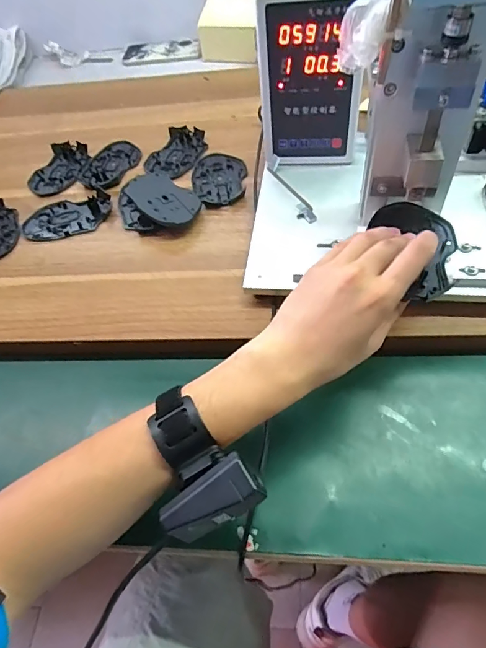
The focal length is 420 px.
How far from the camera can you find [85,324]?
0.443 meters

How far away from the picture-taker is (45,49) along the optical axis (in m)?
0.925

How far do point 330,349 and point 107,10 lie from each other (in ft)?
3.304

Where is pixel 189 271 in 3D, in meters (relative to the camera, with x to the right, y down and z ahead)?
(-0.060, -0.059, 0.473)

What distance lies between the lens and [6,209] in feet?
1.886

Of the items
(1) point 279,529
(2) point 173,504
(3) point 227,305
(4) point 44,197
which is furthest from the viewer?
(4) point 44,197

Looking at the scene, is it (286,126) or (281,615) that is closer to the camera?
(286,126)

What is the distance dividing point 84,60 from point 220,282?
2.514 ft

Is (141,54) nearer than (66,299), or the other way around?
(66,299)

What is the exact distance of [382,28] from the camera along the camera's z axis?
0.275 metres

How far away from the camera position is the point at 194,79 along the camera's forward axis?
0.756 meters

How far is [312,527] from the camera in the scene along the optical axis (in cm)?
33.0

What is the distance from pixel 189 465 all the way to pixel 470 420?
24.8 cm

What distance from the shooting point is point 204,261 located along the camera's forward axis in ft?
1.559

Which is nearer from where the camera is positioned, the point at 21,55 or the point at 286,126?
the point at 286,126

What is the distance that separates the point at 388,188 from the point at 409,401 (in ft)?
0.633

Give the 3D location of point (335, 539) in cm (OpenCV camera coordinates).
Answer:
(7.2, 16.7, 32.3)

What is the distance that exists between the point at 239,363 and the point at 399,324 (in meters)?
0.177

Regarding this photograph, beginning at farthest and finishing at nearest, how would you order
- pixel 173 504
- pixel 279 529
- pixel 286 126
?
pixel 286 126 > pixel 279 529 > pixel 173 504

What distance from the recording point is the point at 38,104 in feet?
2.546

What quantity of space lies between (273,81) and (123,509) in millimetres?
437

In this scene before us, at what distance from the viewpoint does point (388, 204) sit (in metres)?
0.391

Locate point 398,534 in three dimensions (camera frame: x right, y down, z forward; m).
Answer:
(0.119, 0.161, 0.320)
